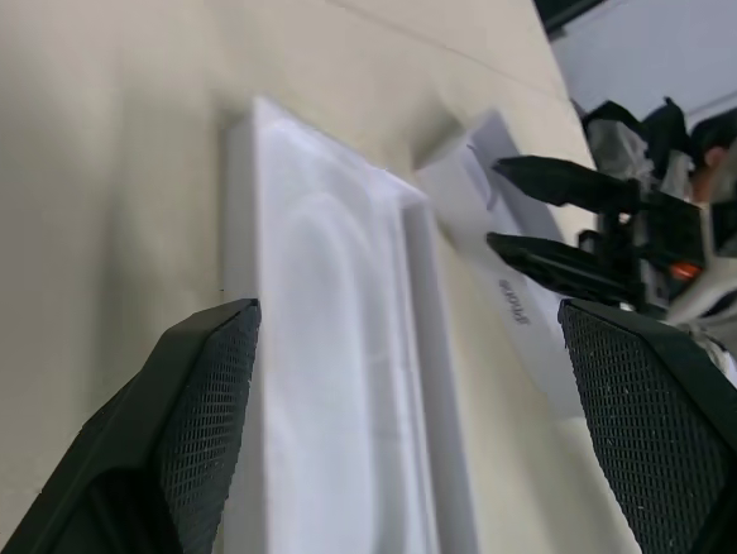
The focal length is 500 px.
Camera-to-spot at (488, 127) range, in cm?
32.8 centimetres.
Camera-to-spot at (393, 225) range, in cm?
23.7 centimetres.
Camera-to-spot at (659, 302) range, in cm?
23.7 centimetres.
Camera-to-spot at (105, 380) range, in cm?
12.8 centimetres.
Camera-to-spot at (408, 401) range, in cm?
21.1 centimetres.
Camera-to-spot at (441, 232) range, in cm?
29.2 centimetres.
